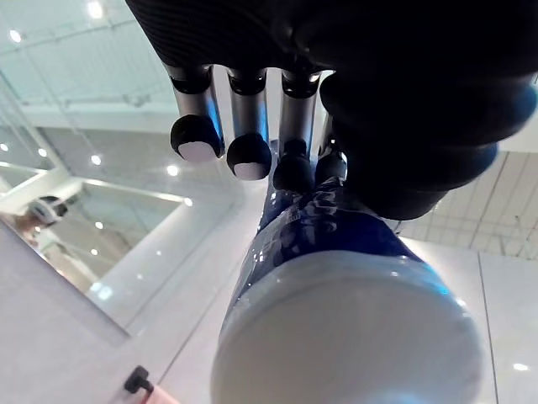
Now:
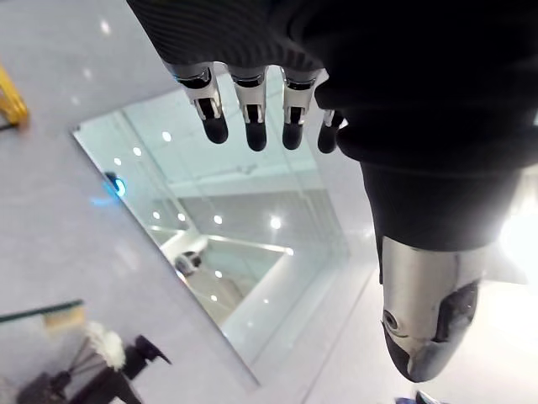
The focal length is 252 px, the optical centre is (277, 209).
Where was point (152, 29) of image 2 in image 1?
on the gripper
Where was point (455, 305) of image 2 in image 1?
on the gripper
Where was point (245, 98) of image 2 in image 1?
moved
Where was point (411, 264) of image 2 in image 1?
moved
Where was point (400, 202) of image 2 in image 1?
on the gripper
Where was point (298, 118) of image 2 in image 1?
moved
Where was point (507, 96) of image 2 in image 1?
on the gripper
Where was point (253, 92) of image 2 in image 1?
moved
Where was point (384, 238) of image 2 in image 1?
on the gripper
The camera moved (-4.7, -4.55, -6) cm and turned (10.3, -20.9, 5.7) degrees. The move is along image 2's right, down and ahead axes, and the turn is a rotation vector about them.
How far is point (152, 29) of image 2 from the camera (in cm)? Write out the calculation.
Same point in image 1: it moves with the camera, so can't triangulate
Depth ≈ 7.3 cm
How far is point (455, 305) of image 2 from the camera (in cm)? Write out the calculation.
Same point in image 1: it moves with the camera, so can't triangulate
Depth ≈ 6.3 cm
